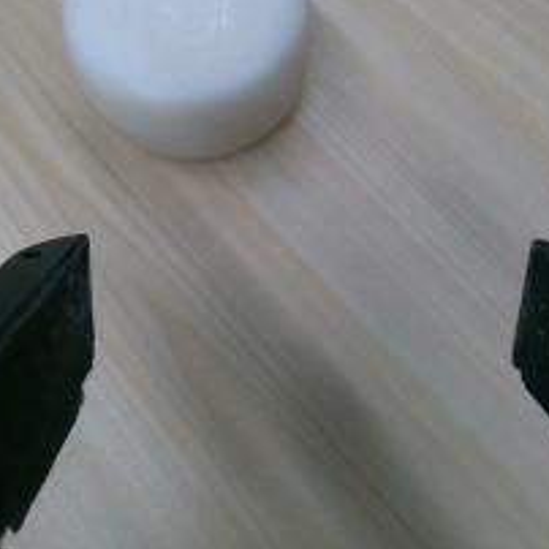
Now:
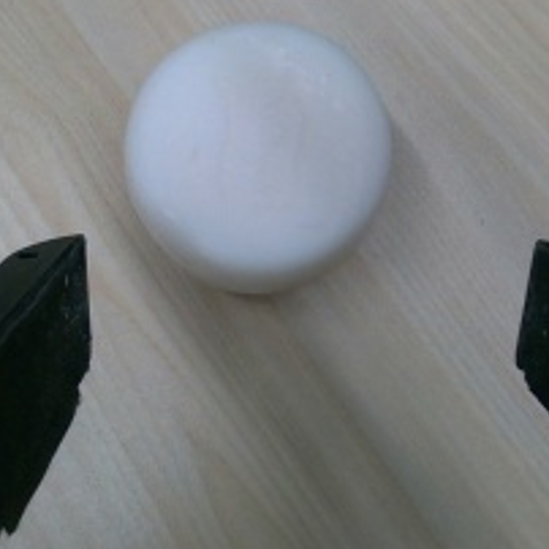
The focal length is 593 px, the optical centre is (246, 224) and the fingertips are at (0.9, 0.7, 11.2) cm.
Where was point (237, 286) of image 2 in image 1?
[177, 143]
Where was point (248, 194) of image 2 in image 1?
[176, 38]
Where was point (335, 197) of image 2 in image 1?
[258, 32]
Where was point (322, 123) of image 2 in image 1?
out of view
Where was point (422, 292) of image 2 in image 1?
[364, 150]
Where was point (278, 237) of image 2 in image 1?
[207, 73]
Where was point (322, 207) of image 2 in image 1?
[246, 43]
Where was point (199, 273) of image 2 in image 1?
[138, 130]
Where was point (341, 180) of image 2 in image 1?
[261, 18]
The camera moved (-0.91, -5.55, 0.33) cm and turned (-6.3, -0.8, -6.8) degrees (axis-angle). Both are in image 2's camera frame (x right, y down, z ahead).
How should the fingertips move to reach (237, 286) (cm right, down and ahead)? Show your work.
Match in image 1: (177, 143)
Lens distortion: small
Corrected for the turn = (177, 143) rotated by (6.3, 0.8, 6.8) degrees = (198, 68)
Disparity in y = 68 - 286 = -218 px
Pixels from centre = 68 - 224 = -156 px
Depth = (focal length · move down - pixels from centre · move ahead) / disparity = (593 · (-5.55) - (-156) · 0.33) / (-218) = (-3291.15 - (-51.48)) / (-218) = -3239.67 / (-218) = 14.9 cm
Right of the camera = (x - centre x) · depth / focal length = (237 - 246) · 14.9 / 593 = -0.2 cm
Down from the camera = (y - centre y) · depth / focal length = (286 - 224) · 14.9 / 593 = 1.6 cm
From the fingertips = (right, down, depth) - fingertips = (-0.2, 1.6, 14.9) - (0.9, 0.7, 11.2) = (-1.1, 0.9, 3.7) cm
Is that point where the fingertips would close? no
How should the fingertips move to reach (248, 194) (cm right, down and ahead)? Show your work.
Match in image 1: (176, 38)
Lens distortion: small
Corrected for the turn = (176, 38) rotated by (6.3, 0.8, 6.8) degrees = (209, -43)
Disparity in y = -43 - 194 = -237 px
Pixels from centre = -43 - 224 = -267 px
Depth = (focal length · move down - pixels from centre · move ahead) / disparity = (593 · (-5.55) - (-267) · 0.33) / (-237) = (-3291.15 - (-88.11)) / (-237) = -3203.04 / (-237) = 13.5 cm
Right of the camera = (x - centre x) · depth / focal length = (248 - 246) · 13.5 / 593 = 0.0 cm
Down from the camera = (y - centre y) · depth / focal length = (194 - 224) · 13.5 / 593 = -0.7 cm
From the fingertips = (right, down, depth) - fingertips = (0.0, -0.7, 13.5) - (0.9, 0.7, 11.2) = (-0.9, -1.4, 2.3) cm
Is that point where the fingertips would close? no
